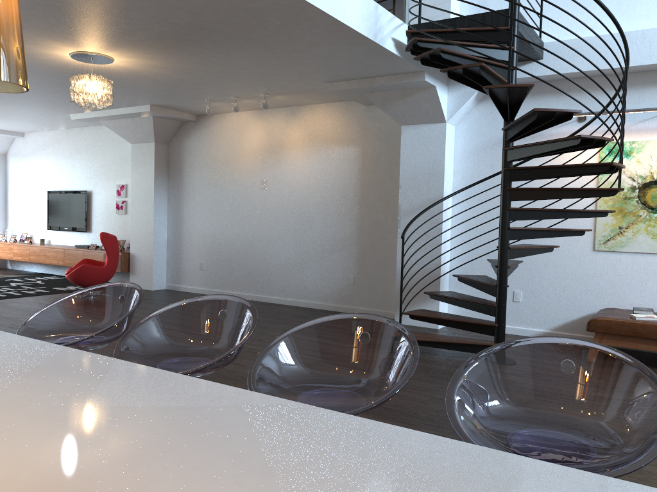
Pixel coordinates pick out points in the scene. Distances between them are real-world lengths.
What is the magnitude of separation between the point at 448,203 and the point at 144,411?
20.2 feet

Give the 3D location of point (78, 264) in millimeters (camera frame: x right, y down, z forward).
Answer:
(-4073, 308, 9273)

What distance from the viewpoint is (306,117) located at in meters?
8.38

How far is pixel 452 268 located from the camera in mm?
7246

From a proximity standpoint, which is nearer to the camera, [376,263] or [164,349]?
[164,349]

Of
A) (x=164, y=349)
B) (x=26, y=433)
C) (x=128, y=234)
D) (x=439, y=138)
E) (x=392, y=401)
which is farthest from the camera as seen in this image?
(x=128, y=234)

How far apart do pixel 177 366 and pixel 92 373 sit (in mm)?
423

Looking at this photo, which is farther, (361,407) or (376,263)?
(376,263)

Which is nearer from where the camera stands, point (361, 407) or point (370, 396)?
point (361, 407)

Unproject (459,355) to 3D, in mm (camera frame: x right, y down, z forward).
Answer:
(1309, 1096, 5703)

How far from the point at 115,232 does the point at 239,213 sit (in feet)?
10.1

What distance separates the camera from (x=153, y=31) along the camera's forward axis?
5.17 m

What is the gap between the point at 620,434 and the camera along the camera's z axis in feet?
4.68

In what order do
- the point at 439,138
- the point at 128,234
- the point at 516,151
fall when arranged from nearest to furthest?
the point at 516,151 → the point at 439,138 → the point at 128,234

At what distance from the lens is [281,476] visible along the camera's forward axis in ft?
3.42

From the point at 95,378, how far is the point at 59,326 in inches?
42.1

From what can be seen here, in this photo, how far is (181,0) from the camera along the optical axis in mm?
4404

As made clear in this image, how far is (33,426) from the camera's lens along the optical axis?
1.25 m

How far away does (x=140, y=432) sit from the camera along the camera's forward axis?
124 centimetres

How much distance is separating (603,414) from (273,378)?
952 millimetres

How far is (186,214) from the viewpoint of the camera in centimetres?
976

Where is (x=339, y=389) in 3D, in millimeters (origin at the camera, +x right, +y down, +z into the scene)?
(34, 461, 1830)

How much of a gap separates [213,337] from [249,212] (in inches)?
270
